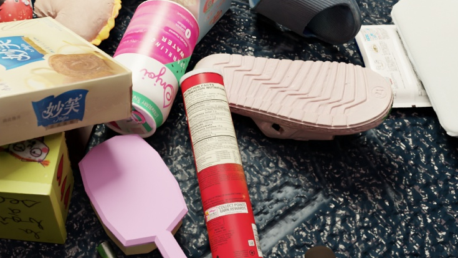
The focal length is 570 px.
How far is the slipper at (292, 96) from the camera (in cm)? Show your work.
Opposite edges: (194, 70), (390, 84)
True size parallel to the image plane ≈ 23.6 cm
Size in pixels = sqrt((390 - 194)^2 + (84 - 70)^2) = 196 px
Distance from the camera = focal length * true size / size in pixels = 570 * 23.6 / 196 = 68.6 cm
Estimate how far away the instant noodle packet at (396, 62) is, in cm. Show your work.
Opposite edges: (370, 25), (408, 107)
True size parallel to the image plane ≈ 11.7 cm
Size in pixels = sqrt((408 - 370)^2 + (107 - 25)^2) = 90 px
Distance from the camera = focal length * true size / size in pixels = 570 * 11.7 / 90 = 74.1 cm
